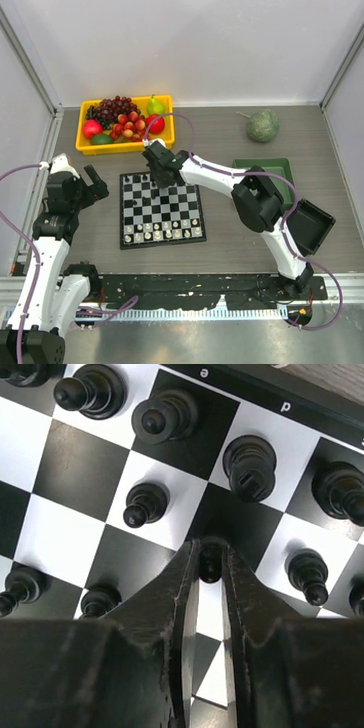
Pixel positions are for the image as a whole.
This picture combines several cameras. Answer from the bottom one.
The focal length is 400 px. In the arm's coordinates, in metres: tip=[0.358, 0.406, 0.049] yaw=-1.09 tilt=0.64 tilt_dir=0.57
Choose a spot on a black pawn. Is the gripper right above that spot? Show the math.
Black pawn: at (210, 561)
Spot straight below the gripper: (209, 555)
Offset right in the image ≈ 0.002 m
Offset up in the image ≈ 0.001 m
Image right, in the arm's axes = (cos(yaw), sin(yaw)) = (cos(-1.09), sin(-1.09)) = (0.462, -0.887)
Image up, in the arm's axes = (-sin(yaw), cos(yaw)) = (0.887, 0.462)
Move = offset right × image right + offset up × image up = 0.002 × (0.462, -0.887) + 0.001 × (0.887, 0.462) = (0.002, -0.001) m
Goal = tip + move = (0.358, 0.406) + (0.002, -0.001) = (0.360, 0.405) m
Length of the move = √(0.002² + (-0.001)²) = 0.002 m
Lined up (within 0.02 m)? 0.002 < 0.02, so yes
